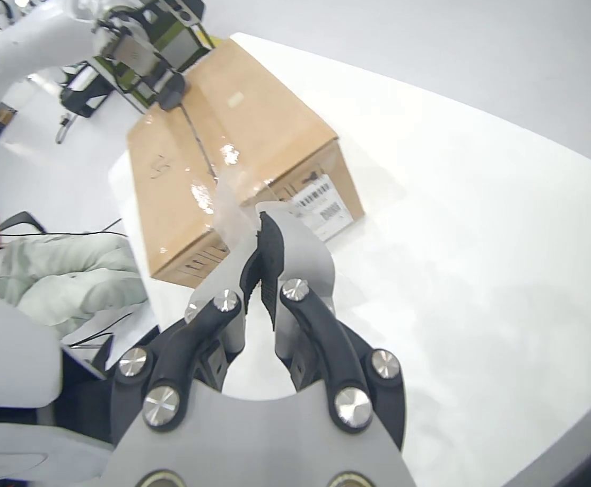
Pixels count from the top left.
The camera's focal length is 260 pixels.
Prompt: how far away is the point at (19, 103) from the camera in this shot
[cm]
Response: That's 321.9 centimetres.

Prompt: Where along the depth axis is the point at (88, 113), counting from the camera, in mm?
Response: It's 2333 millimetres away.

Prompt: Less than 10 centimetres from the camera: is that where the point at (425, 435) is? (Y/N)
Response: N

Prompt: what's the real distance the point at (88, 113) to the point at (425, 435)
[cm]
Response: 349.4 centimetres

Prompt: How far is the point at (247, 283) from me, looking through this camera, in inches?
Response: 3.7 inches or so.

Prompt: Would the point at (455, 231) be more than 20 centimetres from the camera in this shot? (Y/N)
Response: Y

